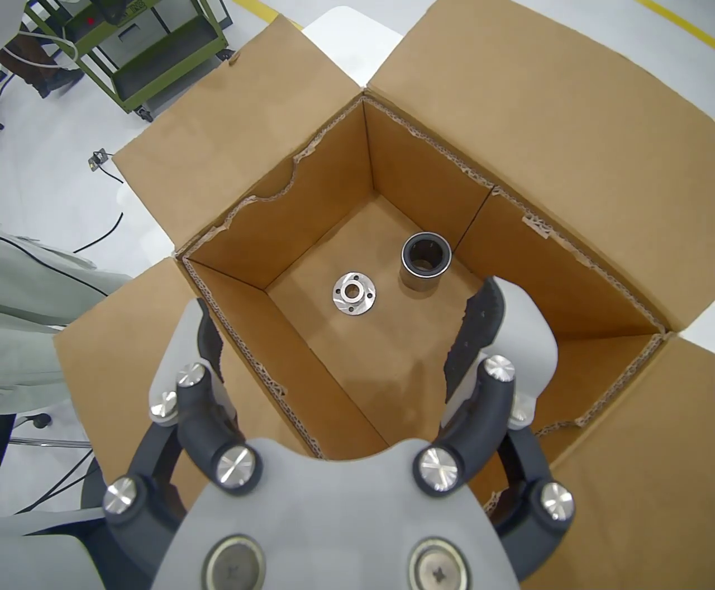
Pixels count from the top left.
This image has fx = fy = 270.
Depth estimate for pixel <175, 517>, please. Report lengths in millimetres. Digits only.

63

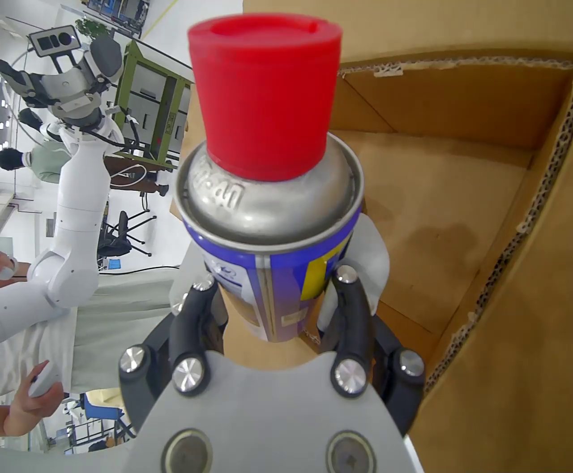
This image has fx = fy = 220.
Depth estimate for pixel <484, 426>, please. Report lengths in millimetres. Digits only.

91

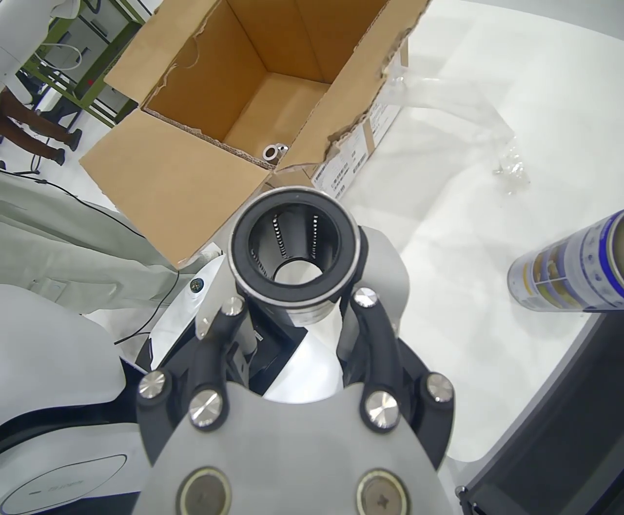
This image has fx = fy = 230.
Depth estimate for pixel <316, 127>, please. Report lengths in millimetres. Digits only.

206

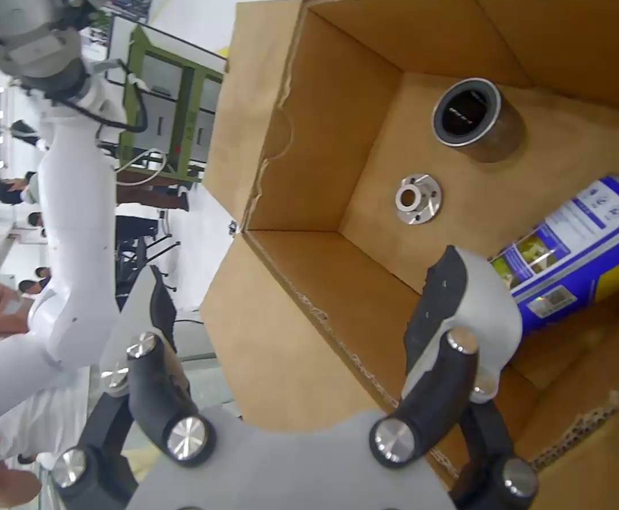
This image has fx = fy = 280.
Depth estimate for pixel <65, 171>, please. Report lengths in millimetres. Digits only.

295

